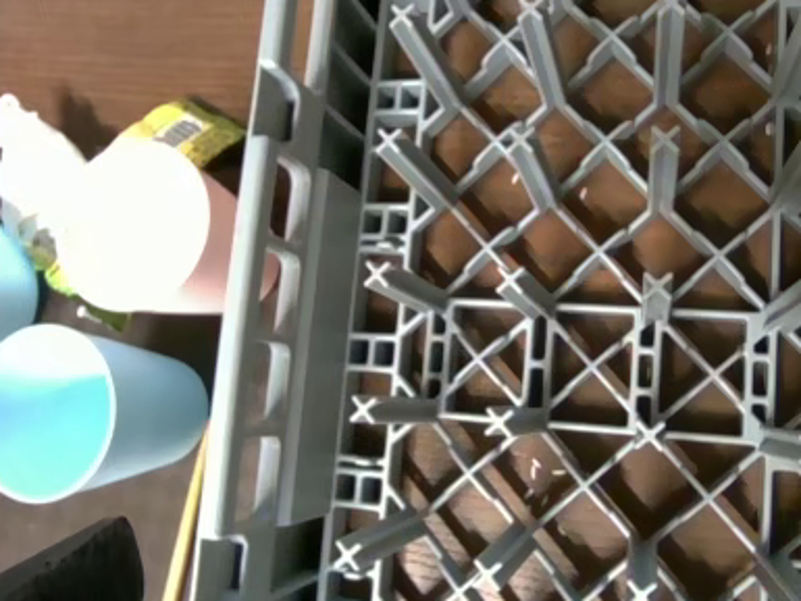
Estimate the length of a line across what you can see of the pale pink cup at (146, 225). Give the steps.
Real size ≈ 7.6 cm
Endpoints: (137, 311), (156, 141)
Size in the image = √((156 - 137)² + (311 - 141)²) = 171 px
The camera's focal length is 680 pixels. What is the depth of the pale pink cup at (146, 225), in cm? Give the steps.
Distance = focal length · real size / size in the image = 680 · 7.6 / 171 = 30.2 cm
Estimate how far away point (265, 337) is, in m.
0.277
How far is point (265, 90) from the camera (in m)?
0.275
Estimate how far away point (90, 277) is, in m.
0.294
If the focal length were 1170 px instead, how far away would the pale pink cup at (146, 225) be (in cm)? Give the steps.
Distance = focal length · real size / size in the image = 1170 · 7.6 / 171 = 52.0 cm
